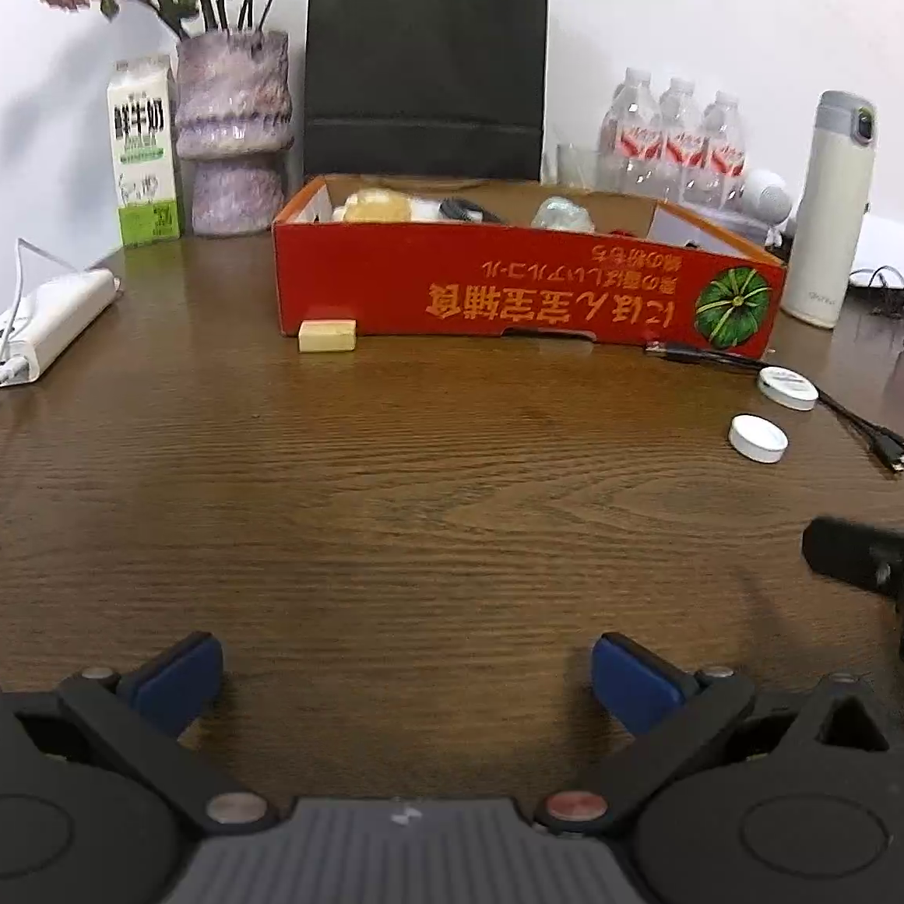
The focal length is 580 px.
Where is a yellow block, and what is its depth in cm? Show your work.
Position in the image: (327, 336)
Edges: (297, 336), (356, 336)
Span in pixels = 356 - 297 = 59 px
Physical span ≈ 3.2 cm
Distance from the camera = focal length * physical span / span in pixels = 580 * 3.2 / 59 = 31.5 cm
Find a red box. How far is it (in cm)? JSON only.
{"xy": [522, 292], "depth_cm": 31.3}
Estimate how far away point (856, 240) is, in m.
0.374
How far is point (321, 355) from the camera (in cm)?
30.9
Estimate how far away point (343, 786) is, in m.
0.126
